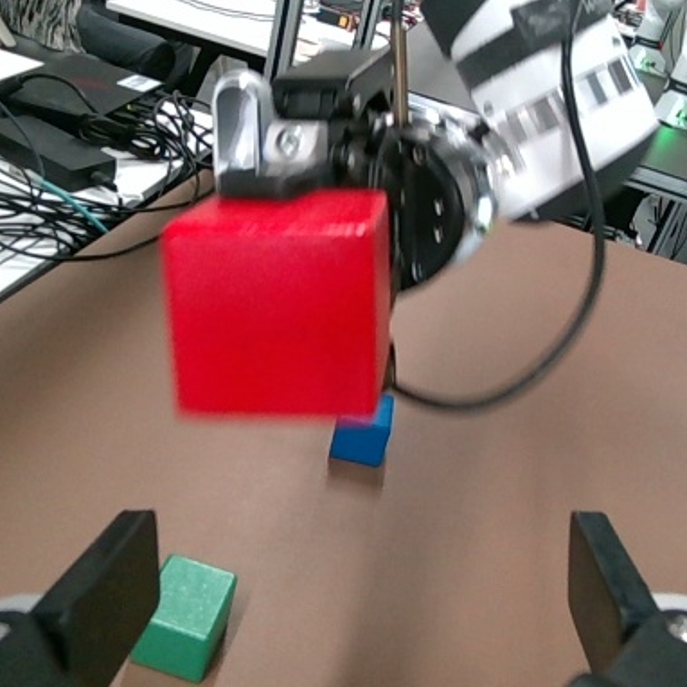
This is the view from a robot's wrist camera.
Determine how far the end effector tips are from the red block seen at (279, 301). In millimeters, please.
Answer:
103
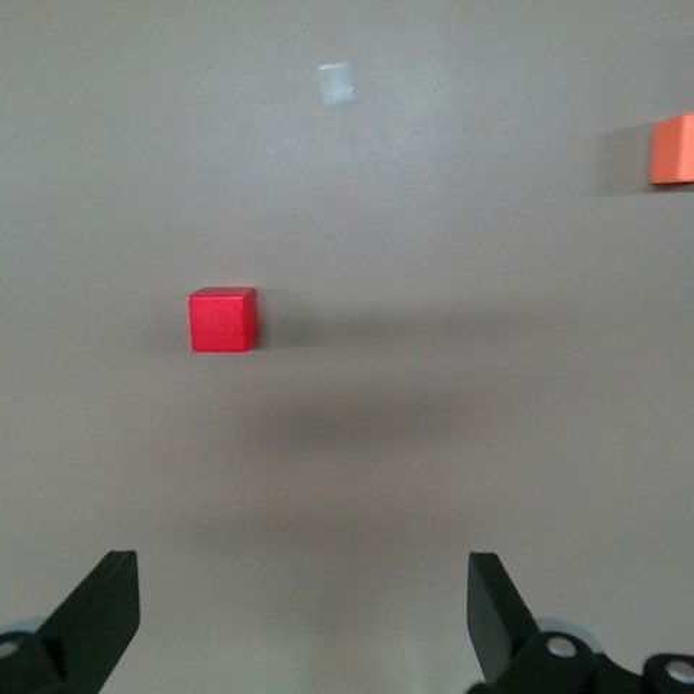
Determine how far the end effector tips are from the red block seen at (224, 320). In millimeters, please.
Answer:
323
